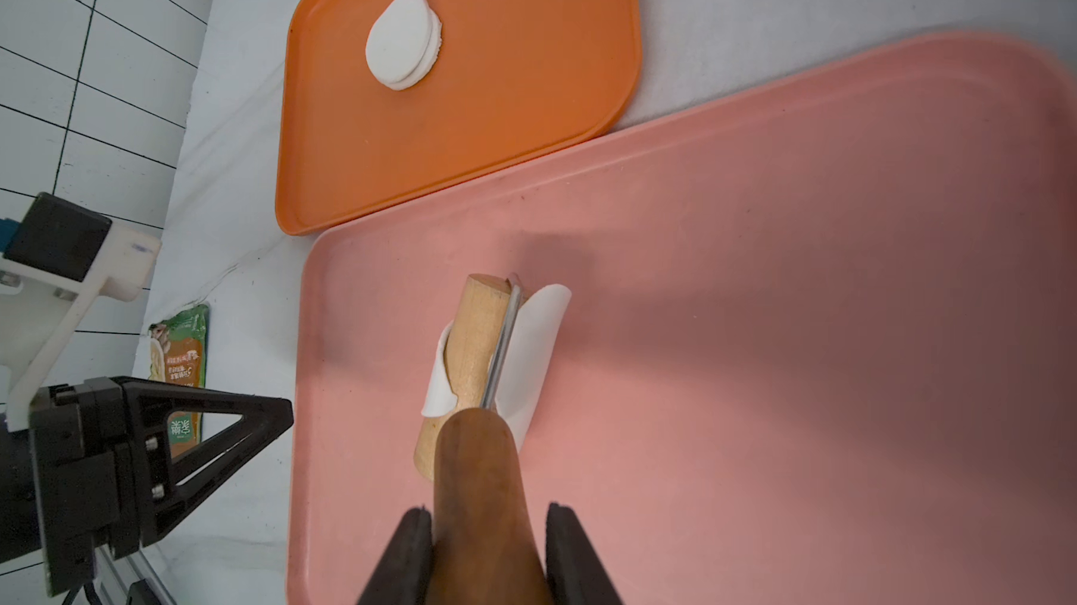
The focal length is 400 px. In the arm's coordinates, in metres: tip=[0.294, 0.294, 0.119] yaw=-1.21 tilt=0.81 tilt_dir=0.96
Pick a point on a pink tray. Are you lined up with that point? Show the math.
Pink tray: pixel (801, 439)
Spot straight below the gripper: (493, 530)
Gap right in the picture ≈ 0.072 m
Gap up in the picture ≈ 0.013 m
Picture right, in the arm's axes = (cos(yaw), sin(yaw)) = (cos(-1.21), sin(-1.21)) = (0.353, -0.936)
Picture up, in the arm's axes = (-sin(yaw), cos(yaw)) = (0.936, 0.353)
Move = gap right × picture right + gap up × picture up = 0.072 × (0.353, -0.936) + 0.013 × (0.936, 0.353) = (0.038, -0.063) m
Goal = tip + move = (0.294, 0.294) + (0.038, -0.063) = (0.332, 0.231) m
Length of the move = √(0.038² + (-0.063)²) = 0.074 m
Lined up (within 0.02 m)? 0.074 ≥ 0.02, so no
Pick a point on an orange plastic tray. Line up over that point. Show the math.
Orange plastic tray: pixel (527, 85)
Spot straight below the gripper: (493, 530)
Gap right in the picture ≈ -0.040 m (measured parallel to the ground, though from here the point appears right of the landing spot)
Gap up in the picture ≈ 0.196 m
Picture right, in the arm's axes = (cos(yaw), sin(yaw)) = (cos(-1.21), sin(-1.21)) = (0.353, -0.936)
Picture up, in the arm's axes = (-sin(yaw), cos(yaw)) = (0.936, 0.353)
Move = gap right × picture right + gap up × picture up = -0.040 × (0.353, -0.936) + 0.196 × (0.936, 0.353) = (0.169, 0.107) m
Goal = tip + move = (0.294, 0.294) + (0.169, 0.107) = (0.463, 0.401) m
Length of the move = √(0.169² + 0.107²) = 0.200 m
Lined up before the move (within 0.02 m)? 0.200 ≥ 0.02, so no
